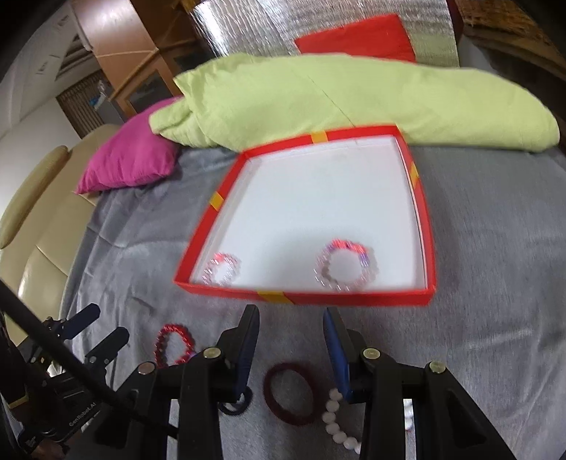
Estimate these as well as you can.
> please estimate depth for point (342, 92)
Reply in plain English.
In this image, the depth of point (342, 92) is roughly 29.7 centimetres.
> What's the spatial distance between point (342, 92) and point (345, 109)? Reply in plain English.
The vector from point (342, 92) to point (345, 109) has a length of 3.0 centimetres.
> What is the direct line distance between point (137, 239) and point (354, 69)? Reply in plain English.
distance from point (137, 239) to point (354, 69) is roughly 53.2 centimetres
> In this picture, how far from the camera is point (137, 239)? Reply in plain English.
From the lens, point (137, 239) is about 41.7 centimetres away.
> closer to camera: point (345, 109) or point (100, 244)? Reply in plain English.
Comparing how far point (345, 109) and point (100, 244) are from the camera, the nearer is point (345, 109).
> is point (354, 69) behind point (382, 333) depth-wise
yes
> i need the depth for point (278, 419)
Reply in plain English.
The camera sees point (278, 419) at a depth of 12.8 centimetres.
